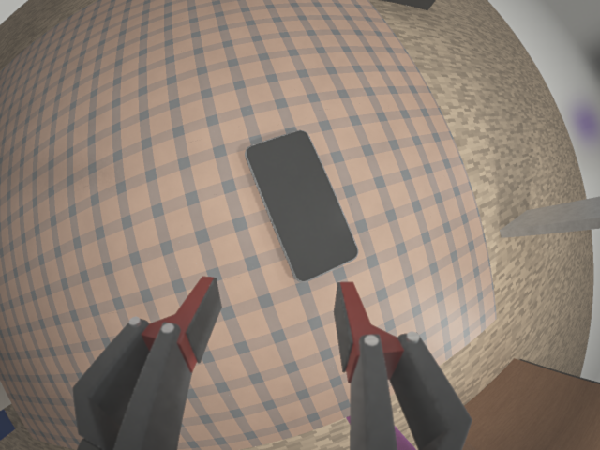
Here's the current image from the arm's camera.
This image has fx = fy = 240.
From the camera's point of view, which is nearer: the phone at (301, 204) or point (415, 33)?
the phone at (301, 204)

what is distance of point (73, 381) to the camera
approx. 18.3 centimeters

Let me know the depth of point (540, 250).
approx. 132.3 centimeters

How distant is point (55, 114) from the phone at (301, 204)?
approx. 41.5 centimeters

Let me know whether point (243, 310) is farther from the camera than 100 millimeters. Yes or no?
yes

